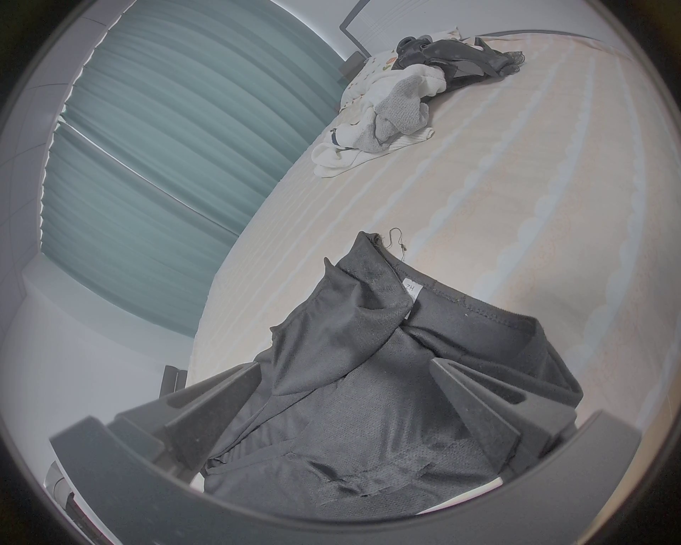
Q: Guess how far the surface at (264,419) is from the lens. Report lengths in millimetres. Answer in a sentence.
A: Looking through the camera, the surface at (264,419) is about 182 millimetres away.
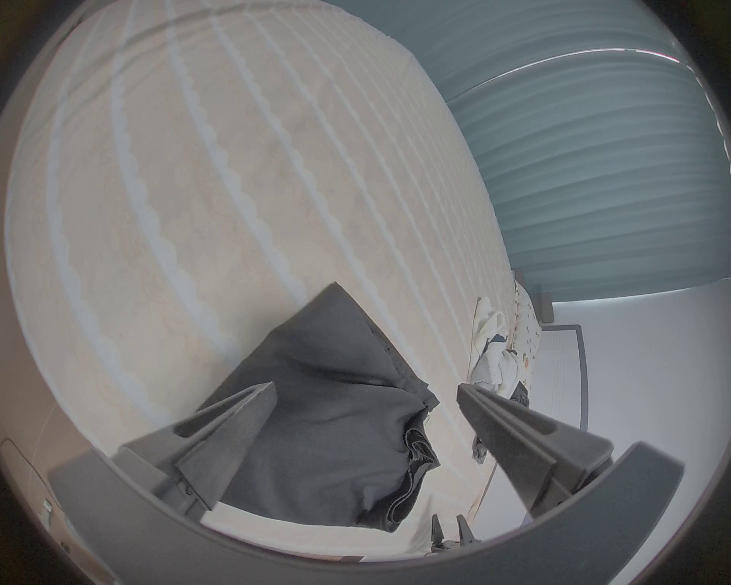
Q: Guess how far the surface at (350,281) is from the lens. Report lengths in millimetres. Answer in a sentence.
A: Looking through the camera, the surface at (350,281) is about 218 millimetres away.
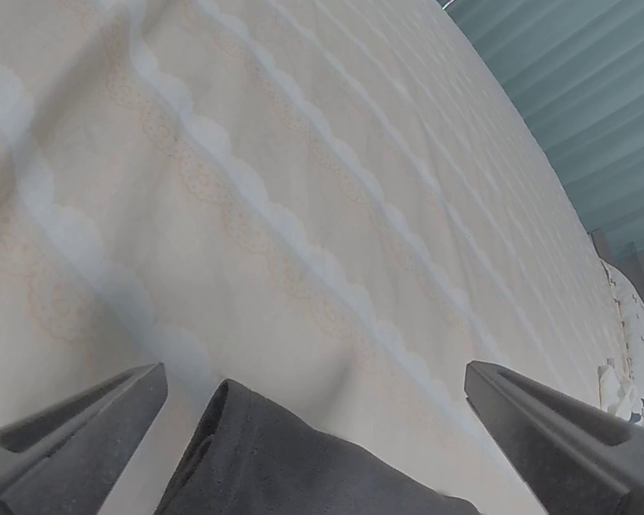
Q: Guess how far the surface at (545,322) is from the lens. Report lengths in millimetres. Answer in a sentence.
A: Looking through the camera, the surface at (545,322) is about 370 millimetres away.
